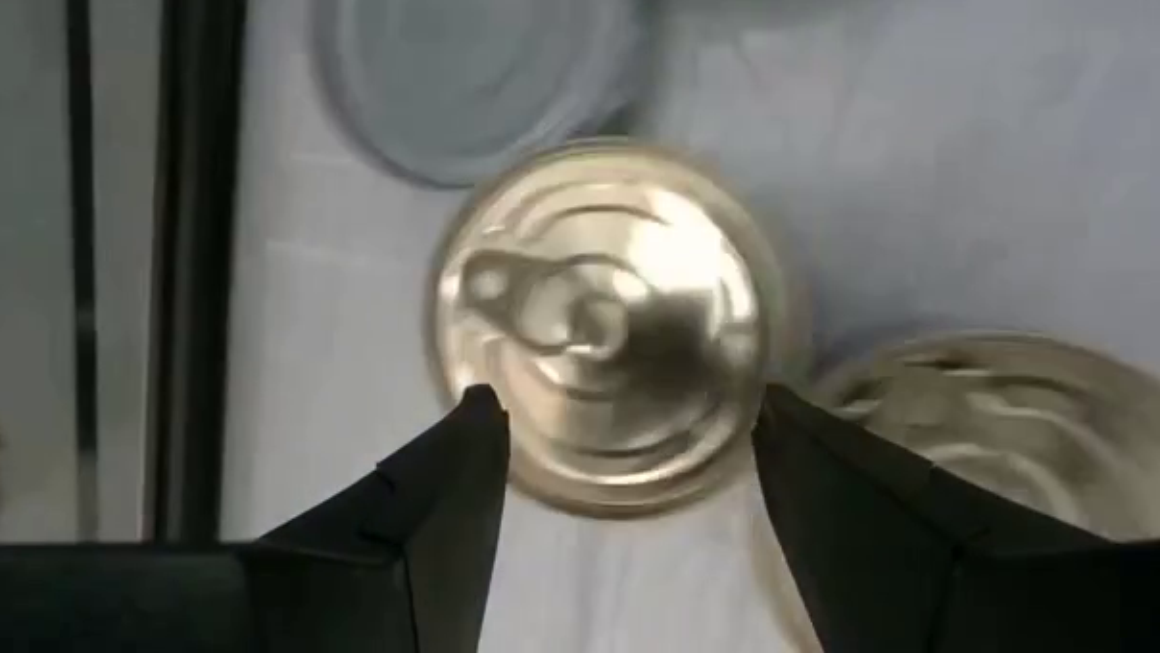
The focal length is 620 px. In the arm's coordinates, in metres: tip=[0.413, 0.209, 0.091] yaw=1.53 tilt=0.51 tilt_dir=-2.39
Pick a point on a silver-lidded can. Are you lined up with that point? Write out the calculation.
Silver-lidded can: pixel (471, 58)
Going straight down, the gripper lands at: (656, 407)
Gap right in the image ≈ -0.049 m
Gap up in the image ≈ 0.083 m
Image right, in the arm's axes = (cos(yaw), sin(yaw)) = (cos(1.53), sin(1.53)) = (0.041, 0.999)
Image up, in the arm's axes = (-sin(yaw), cos(yaw)) = (-0.999, 0.041)
Move = gap right × image right + gap up × image up = -0.049 × (0.041, 0.999) + 0.083 × (-0.999, 0.041) = (-0.085, -0.046) m
Target = tip + move = (0.413, 0.209) + (-0.085, -0.046) = (0.328, 0.163) m
Length of the move = √((-0.085)² + (-0.046)²) = 0.097 m
Lined up (within 0.02 m)? 0.097 ≥ 0.02, so no
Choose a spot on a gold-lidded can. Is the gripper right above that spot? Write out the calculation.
Gold-lidded can: pixel (605, 327)
Going straight down, the gripper lands at: (656, 407)
Gap right in the image ≈ -0.010 m
Gap up in the image ≈ 0.017 m
Image right, in the arm's axes = (cos(yaw), sin(yaw)) = (cos(1.53), sin(1.53)) = (0.041, 0.999)
Image up, in the arm's axes = (-sin(yaw), cos(yaw)) = (-0.999, 0.041)
Move = gap right × image right + gap up × image up = -0.010 × (0.041, 0.999) + 0.017 × (-0.999, 0.041) = (-0.017, -0.009) m
Target = tip + move = (0.413, 0.209) + (-0.017, -0.009) = (0.396, 0.200) m
Length of the move = √((-0.017)² + (-0.009)²) = 0.019 m
Lined up (within 0.02 m)? 0.019 < 0.02, so yes
